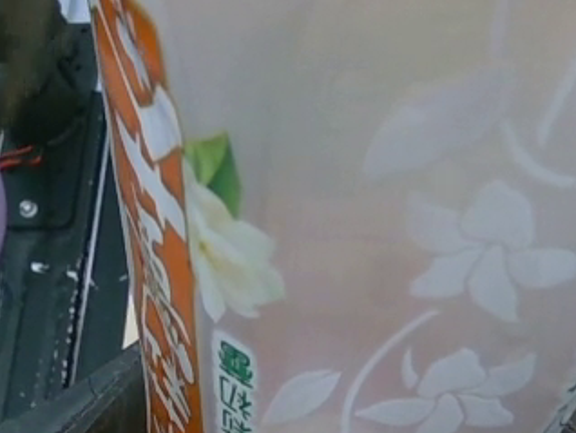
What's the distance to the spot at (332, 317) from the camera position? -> 0.062 metres.
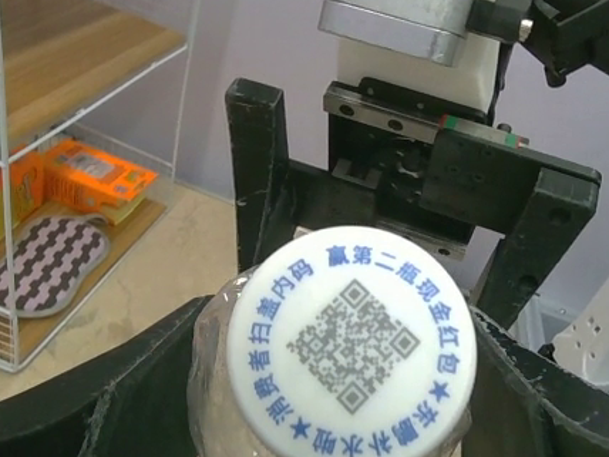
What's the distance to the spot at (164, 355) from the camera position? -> 0.109 metres.
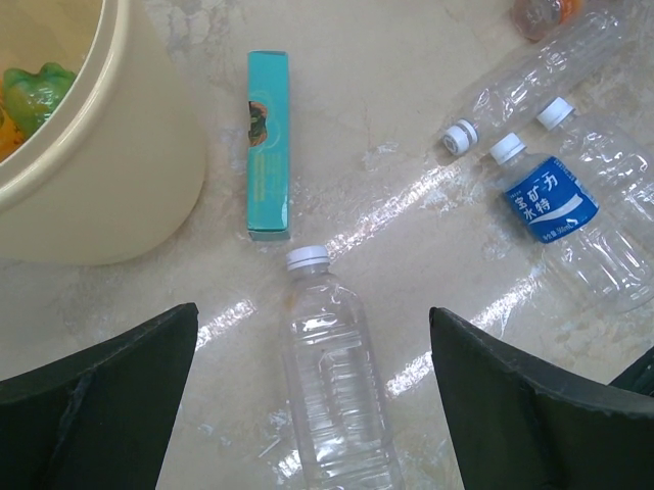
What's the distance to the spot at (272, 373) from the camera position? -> 0.402 metres.
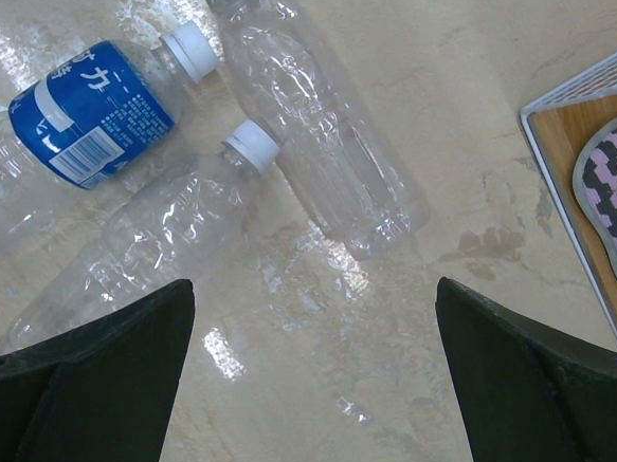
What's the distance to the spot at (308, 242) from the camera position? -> 0.315 metres.
